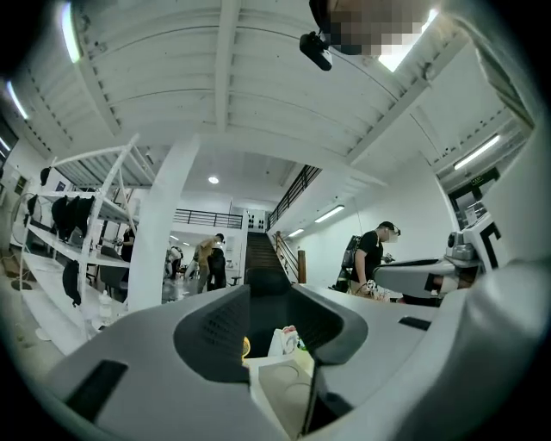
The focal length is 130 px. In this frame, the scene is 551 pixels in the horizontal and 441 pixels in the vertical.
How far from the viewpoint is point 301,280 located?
3.035 m

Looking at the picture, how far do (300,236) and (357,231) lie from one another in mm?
3039

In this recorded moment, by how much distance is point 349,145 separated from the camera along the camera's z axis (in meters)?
1.713

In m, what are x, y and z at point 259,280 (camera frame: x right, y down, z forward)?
(-0.093, 0.377, 0.769)

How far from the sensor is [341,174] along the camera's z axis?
6.824 ft

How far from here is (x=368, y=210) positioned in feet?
8.971

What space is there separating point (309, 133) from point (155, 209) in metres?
2.066

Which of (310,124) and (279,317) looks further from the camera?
(310,124)

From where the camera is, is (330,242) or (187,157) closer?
(187,157)

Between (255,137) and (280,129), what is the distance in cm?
36.8

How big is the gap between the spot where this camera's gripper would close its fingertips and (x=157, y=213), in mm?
1330

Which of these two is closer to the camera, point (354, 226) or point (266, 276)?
point (266, 276)

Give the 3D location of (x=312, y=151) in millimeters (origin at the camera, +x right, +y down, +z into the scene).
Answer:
(568, -1048, 1774)

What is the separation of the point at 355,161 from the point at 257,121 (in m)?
1.611

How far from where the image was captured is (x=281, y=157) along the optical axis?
1.750m

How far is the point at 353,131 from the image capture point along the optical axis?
1477 millimetres

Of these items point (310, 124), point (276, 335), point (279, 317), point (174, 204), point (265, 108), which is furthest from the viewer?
point (310, 124)

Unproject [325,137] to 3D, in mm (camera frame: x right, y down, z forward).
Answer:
(748, -1231, 1649)

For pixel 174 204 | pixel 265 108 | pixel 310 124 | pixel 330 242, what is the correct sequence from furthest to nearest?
pixel 330 242 > pixel 310 124 > pixel 265 108 > pixel 174 204

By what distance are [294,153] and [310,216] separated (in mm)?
2969

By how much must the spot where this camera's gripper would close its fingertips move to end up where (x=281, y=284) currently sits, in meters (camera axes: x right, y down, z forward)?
(0.044, 0.388, 0.726)

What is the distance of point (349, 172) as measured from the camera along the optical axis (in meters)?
2.016

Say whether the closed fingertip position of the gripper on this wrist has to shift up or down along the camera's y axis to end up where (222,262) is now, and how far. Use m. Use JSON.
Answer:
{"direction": "down", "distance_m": 0.711}

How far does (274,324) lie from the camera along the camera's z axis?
0.702m

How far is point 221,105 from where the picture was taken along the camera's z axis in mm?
1073

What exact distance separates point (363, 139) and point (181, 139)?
2.514m

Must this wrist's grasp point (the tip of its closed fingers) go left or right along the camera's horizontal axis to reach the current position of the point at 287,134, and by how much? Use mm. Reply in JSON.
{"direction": "right", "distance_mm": 176}
